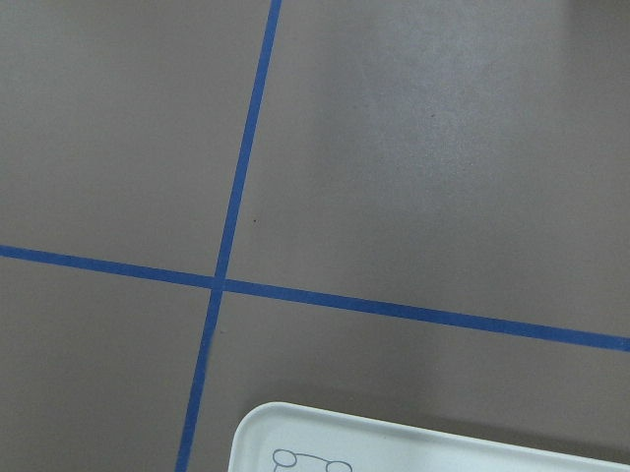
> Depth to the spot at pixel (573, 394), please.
32.6 cm
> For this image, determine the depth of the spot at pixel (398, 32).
40.1 cm
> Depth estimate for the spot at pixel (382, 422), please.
33.5 cm
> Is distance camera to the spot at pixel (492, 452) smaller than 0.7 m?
Yes
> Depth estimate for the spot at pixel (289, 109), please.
40.1 cm
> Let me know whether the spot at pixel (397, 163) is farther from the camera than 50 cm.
No
